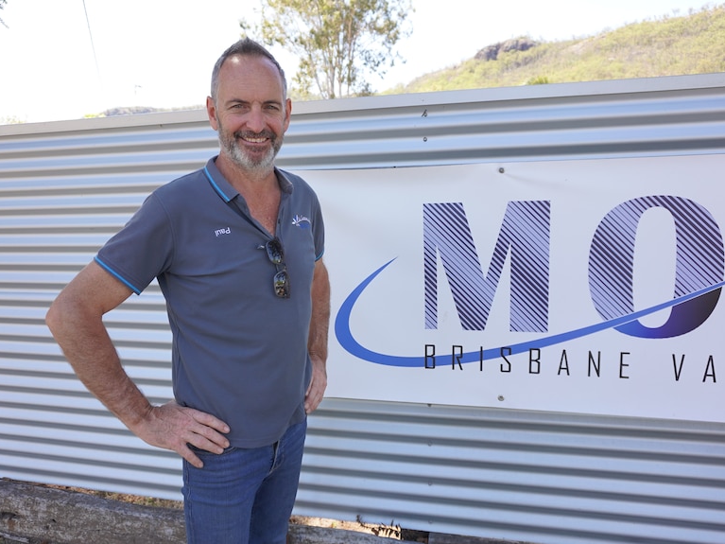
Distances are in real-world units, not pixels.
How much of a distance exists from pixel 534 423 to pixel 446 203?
45.9 inches

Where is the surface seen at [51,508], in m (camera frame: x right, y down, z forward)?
(-1.94, 1.47, 3.30)

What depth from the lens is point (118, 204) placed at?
10.0 ft

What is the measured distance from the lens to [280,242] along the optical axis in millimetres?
1904

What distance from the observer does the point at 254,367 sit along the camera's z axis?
1.88 metres

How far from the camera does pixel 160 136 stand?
2954 mm

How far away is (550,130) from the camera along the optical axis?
99.8 inches

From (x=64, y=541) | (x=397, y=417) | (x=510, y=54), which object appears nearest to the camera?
(x=397, y=417)

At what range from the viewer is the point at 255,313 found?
185 cm

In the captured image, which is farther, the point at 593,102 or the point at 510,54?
the point at 510,54

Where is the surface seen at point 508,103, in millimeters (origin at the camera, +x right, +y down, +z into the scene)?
(686, -794, 2548)

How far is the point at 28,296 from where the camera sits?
3.22 m

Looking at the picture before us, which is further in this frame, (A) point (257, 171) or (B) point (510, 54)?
(B) point (510, 54)

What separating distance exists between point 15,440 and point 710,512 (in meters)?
3.96

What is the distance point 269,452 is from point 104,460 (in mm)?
1809

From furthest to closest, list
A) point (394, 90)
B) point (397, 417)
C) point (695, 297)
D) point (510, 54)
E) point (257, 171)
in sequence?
point (510, 54)
point (394, 90)
point (397, 417)
point (695, 297)
point (257, 171)

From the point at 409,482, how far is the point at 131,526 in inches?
67.2

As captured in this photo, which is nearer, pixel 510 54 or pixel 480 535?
pixel 480 535

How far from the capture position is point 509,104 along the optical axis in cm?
255

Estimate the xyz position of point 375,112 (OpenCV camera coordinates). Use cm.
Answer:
(7, -80, 269)

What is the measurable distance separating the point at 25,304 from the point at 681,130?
3.68 meters

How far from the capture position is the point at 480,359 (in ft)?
8.54

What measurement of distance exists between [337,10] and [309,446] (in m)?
22.9
